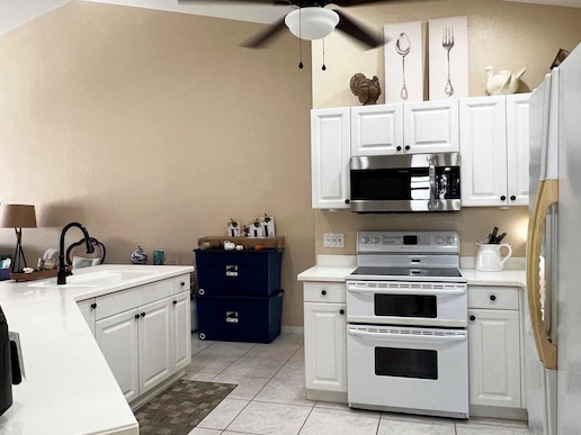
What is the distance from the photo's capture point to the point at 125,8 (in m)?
5.59

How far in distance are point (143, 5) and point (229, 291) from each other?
11.1 ft

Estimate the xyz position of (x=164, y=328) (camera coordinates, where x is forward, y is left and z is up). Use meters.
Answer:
(3.45, 0.92, -0.81)

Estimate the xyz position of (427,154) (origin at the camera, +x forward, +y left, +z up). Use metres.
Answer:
(3.25, -0.96, 0.44)

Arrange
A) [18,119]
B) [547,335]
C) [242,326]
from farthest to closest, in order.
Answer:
1. [18,119]
2. [242,326]
3. [547,335]

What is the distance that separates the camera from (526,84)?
3385 mm

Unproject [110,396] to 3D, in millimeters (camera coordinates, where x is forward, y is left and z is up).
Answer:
(1303, 493, -490)

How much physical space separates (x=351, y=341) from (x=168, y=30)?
4.23 m

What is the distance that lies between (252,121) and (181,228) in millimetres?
1489

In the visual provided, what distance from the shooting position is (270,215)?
5.13 metres

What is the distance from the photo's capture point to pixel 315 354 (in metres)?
3.28

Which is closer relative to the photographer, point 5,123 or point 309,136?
point 309,136

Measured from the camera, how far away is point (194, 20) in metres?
5.31

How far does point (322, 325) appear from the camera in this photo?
3.26 meters

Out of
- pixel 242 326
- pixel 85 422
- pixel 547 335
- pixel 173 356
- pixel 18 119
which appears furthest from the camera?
pixel 18 119

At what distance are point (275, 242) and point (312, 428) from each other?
2307 mm

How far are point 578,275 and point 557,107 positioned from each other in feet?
1.69

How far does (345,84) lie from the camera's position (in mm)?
3767

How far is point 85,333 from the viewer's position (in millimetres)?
1890

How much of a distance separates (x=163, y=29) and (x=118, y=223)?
7.78 feet

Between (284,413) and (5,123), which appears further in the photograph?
(5,123)

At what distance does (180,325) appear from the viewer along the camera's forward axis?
12.1 feet

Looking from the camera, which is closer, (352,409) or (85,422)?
(85,422)
